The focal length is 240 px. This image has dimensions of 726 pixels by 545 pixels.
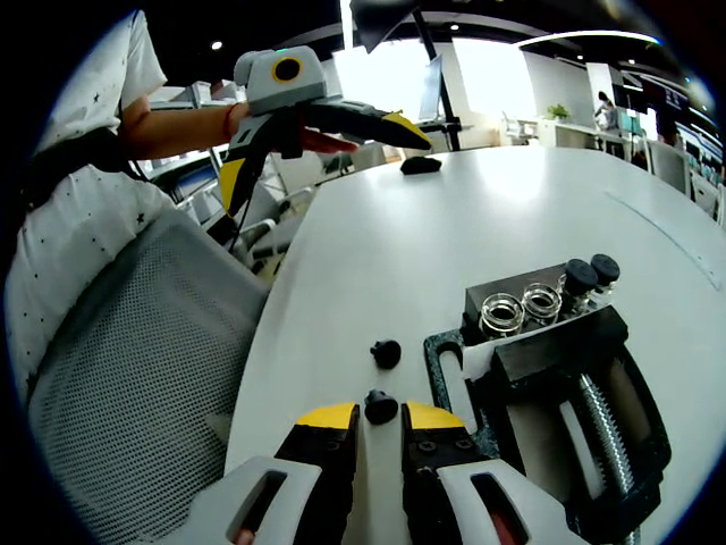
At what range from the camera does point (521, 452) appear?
6.9cm

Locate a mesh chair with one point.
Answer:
(136,375)

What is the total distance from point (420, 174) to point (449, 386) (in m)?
0.469

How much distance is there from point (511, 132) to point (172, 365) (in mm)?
4648

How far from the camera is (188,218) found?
20.6 cm

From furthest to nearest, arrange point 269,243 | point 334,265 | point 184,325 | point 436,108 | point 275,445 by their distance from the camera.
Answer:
point 269,243 → point 436,108 → point 334,265 → point 184,325 → point 275,445

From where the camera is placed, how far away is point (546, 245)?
200 mm

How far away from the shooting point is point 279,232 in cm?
140.5

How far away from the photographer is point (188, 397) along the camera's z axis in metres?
0.143

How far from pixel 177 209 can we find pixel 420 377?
0.300 meters

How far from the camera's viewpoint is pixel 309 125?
200mm

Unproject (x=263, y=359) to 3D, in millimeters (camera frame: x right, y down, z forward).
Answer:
(-93, 58, 182)

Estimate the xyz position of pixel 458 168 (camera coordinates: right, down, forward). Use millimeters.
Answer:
(188, -271, 464)

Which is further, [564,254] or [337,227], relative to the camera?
[337,227]

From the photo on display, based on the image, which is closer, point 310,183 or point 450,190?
point 450,190

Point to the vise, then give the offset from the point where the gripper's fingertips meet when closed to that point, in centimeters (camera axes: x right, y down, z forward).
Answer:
[556, 363], offset (7.3, -3.1, -4.9)

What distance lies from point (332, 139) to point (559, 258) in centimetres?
27.5

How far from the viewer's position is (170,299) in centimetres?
17.1

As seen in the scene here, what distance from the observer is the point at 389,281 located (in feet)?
0.721
